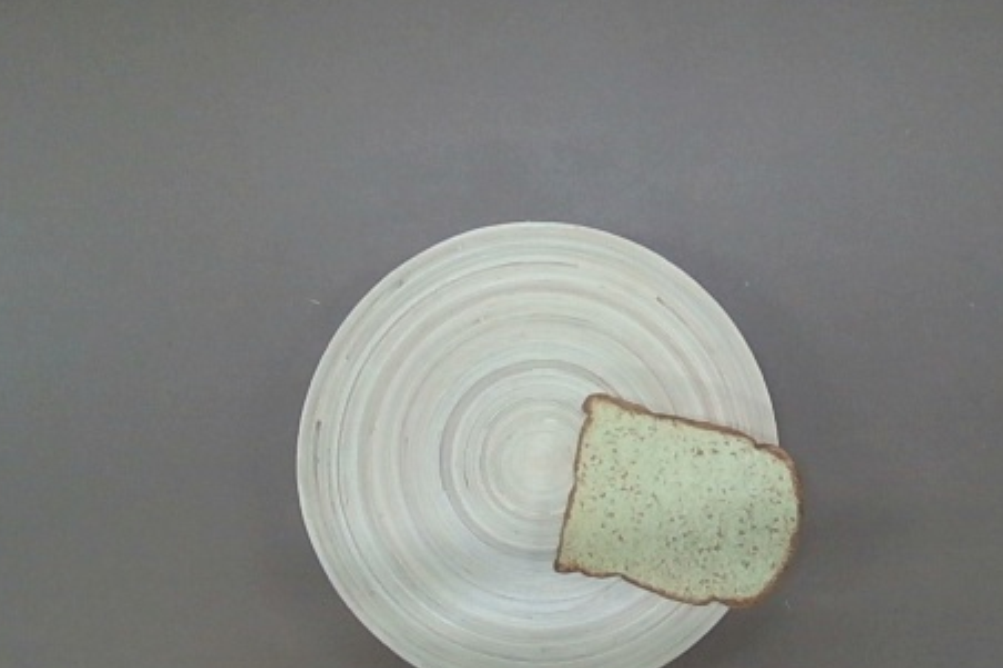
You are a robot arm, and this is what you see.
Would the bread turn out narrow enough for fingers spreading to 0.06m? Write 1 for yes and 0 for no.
0
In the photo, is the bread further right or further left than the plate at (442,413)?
Right
